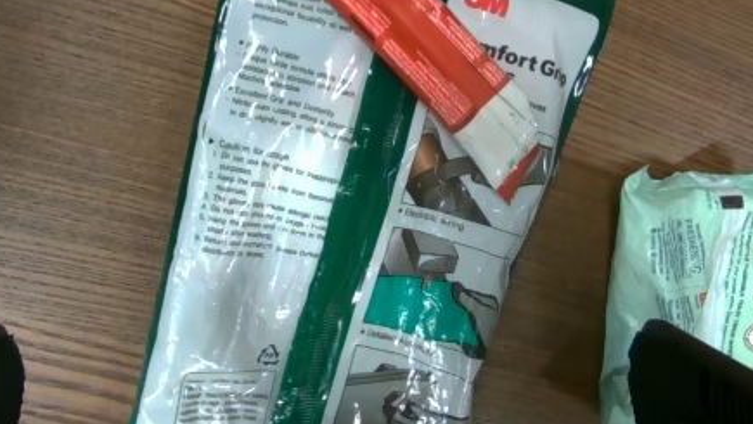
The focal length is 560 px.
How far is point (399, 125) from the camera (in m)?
0.196
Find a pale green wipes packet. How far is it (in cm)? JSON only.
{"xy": [696, 267], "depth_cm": 20.7}
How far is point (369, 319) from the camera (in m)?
0.206
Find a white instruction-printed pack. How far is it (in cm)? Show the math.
Pixel: (350, 234)
Edges: (194, 130), (531, 223)
Apparent size = √((531 - 194)² + (223 - 130)²) = 350 px
Actual size ≈ 12.4 cm
Distance = focal length × actual size / apparent size = 560 × 12.4 / 350 = 19.8 cm
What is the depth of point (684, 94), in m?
0.228
